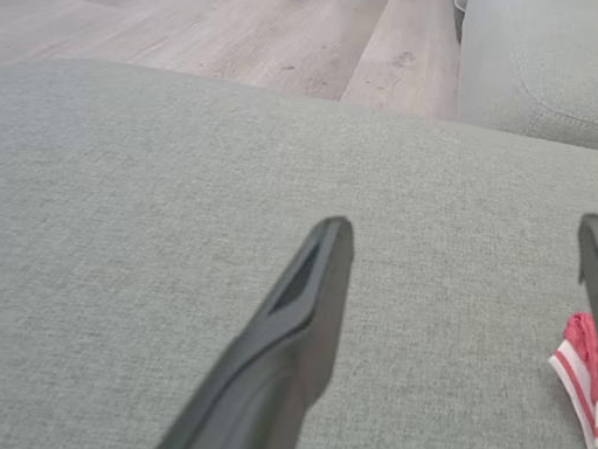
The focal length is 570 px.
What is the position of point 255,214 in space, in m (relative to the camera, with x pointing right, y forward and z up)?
(-0.020, 0.303, 0.005)

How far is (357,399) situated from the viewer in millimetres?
216

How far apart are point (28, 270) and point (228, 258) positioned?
0.255ft

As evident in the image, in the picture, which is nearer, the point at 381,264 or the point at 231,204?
the point at 381,264

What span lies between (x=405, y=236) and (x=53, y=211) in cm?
16.6

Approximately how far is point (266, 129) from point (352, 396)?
0.716 ft

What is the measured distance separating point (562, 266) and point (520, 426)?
3.97 inches

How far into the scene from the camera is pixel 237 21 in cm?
163.5

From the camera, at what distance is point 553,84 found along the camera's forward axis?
0.61m

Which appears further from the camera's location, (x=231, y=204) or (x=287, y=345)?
(x=231, y=204)

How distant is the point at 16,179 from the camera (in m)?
0.33

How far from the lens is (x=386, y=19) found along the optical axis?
1.83 m

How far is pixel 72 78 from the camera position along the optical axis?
451 millimetres

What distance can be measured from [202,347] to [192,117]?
200 millimetres

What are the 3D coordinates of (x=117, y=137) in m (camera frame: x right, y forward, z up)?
(-0.102, 0.367, 0.051)

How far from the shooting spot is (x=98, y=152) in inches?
13.86

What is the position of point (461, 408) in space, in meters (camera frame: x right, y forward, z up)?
(0.060, 0.211, -0.070)

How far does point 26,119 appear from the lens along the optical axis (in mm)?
387

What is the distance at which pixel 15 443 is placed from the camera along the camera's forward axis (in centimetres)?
20.9

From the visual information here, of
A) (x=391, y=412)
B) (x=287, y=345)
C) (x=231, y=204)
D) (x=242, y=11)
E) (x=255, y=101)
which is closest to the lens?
(x=287, y=345)

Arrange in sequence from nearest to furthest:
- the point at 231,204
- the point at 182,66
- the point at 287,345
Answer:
the point at 287,345, the point at 231,204, the point at 182,66

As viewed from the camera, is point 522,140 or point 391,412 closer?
point 391,412

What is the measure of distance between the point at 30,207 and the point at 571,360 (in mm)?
255
